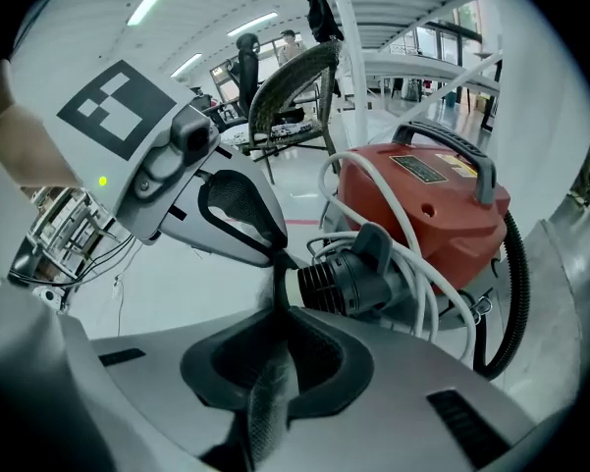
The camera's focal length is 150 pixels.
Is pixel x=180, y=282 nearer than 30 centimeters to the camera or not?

No

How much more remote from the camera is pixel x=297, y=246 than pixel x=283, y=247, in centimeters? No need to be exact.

46 centimeters

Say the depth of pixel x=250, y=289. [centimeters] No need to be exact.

54 centimeters

